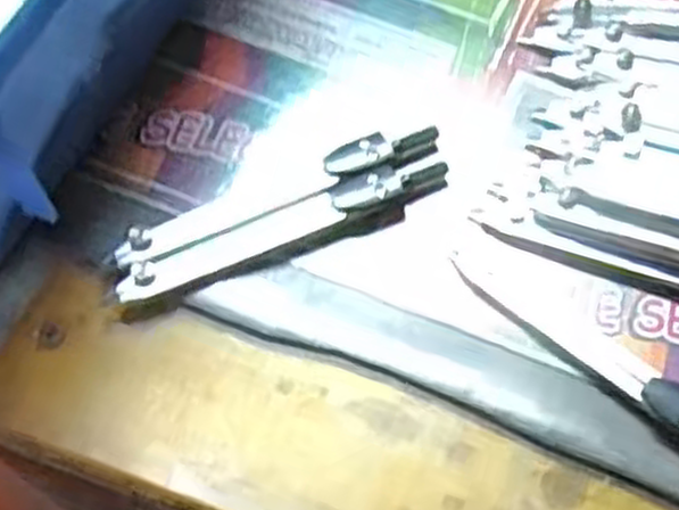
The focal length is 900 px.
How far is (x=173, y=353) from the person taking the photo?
0.933 ft

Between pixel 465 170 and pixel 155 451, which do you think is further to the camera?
pixel 465 170

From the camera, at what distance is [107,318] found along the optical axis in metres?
0.292

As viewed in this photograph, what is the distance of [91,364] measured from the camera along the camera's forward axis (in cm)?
28.5

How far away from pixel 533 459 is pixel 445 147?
0.114m

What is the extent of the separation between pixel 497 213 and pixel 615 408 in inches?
3.03

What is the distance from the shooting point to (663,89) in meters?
0.300

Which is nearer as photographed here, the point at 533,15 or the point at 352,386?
the point at 352,386

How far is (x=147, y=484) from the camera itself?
26.2 cm

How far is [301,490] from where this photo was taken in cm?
25.7

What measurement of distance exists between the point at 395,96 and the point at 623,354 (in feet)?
0.406

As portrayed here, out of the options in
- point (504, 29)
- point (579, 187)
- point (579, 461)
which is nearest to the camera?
point (579, 461)

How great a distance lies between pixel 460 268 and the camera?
291mm

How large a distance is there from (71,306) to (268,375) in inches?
2.65

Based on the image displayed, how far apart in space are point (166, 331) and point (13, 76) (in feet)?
0.271

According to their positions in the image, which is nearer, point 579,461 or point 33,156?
point 579,461

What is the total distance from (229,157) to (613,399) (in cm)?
15.4

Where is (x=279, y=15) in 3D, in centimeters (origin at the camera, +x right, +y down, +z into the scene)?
(-2.1, -8.7, 35.1)

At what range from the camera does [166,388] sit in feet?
0.914

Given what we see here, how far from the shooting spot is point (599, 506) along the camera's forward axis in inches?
9.73

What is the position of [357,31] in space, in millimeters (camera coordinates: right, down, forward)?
(8, -81, 344)

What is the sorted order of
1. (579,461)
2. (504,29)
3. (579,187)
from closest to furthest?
(579,461)
(579,187)
(504,29)

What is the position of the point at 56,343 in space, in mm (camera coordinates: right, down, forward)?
(-86, 28, 289)
